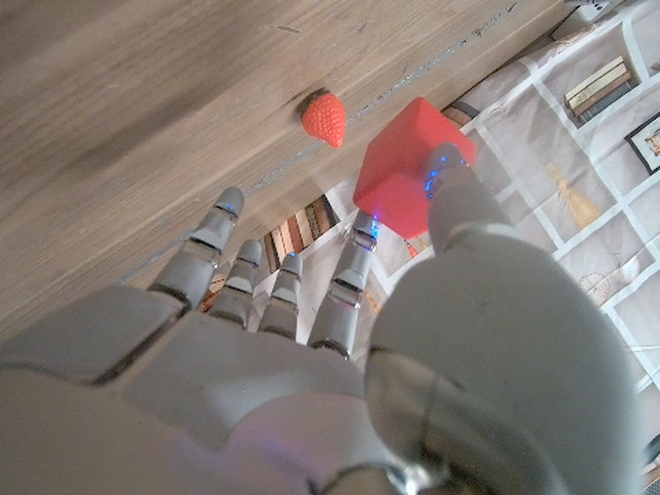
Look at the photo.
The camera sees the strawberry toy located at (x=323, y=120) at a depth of 288 millimetres.
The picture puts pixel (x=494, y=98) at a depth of 683 millimetres.
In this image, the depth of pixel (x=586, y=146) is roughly 679 millimetres.
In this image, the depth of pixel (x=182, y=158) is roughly 248 millimetres.
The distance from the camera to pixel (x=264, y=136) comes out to 303 millimetres.
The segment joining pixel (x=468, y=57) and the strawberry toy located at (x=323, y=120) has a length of 347 millimetres.
